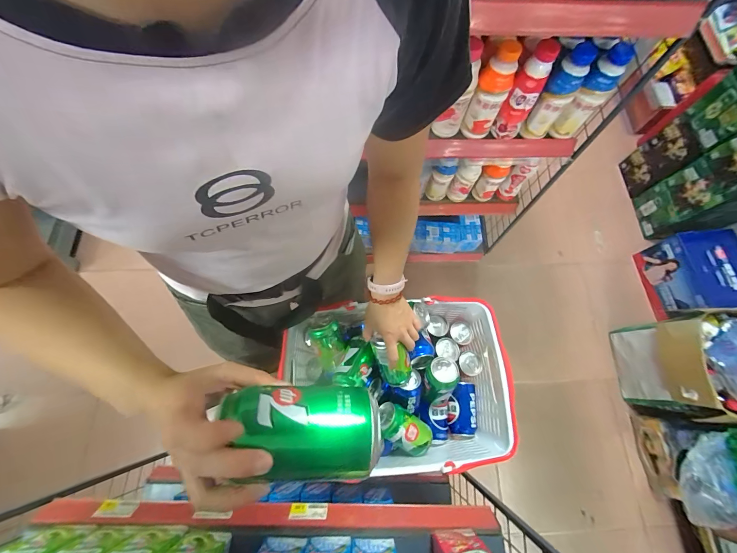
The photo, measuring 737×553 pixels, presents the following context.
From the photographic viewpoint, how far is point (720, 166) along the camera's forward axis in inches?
48.30

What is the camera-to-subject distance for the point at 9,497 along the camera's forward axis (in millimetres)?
1139

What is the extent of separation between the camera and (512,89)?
64.6 centimetres

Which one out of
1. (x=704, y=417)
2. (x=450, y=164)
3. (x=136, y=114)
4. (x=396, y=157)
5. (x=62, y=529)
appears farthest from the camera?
(x=704, y=417)

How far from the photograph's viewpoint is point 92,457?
1.18 m

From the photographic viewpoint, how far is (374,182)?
43.1 centimetres

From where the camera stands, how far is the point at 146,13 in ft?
0.49

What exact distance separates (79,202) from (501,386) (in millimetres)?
667

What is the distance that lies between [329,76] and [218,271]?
0.26 metres

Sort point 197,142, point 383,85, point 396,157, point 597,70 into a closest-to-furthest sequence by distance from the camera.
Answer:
point 197,142 → point 383,85 → point 396,157 → point 597,70

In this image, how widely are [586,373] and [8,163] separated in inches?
64.32

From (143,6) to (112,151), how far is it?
0.08m

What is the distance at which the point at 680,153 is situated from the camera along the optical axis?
1381mm

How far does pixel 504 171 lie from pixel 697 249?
3.225 feet

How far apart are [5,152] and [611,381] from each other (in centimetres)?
166.1

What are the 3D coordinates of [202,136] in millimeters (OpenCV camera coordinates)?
(-104, -87, 199)

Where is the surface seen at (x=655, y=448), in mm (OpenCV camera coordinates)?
(1015, 608, 1129)

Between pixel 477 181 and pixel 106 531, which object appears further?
pixel 477 181

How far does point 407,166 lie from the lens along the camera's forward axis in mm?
404

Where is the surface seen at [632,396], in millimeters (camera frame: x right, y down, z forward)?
(992, 451, 1197)

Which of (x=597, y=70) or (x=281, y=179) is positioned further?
(x=597, y=70)

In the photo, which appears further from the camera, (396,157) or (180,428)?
(396,157)

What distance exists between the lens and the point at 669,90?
166.3cm
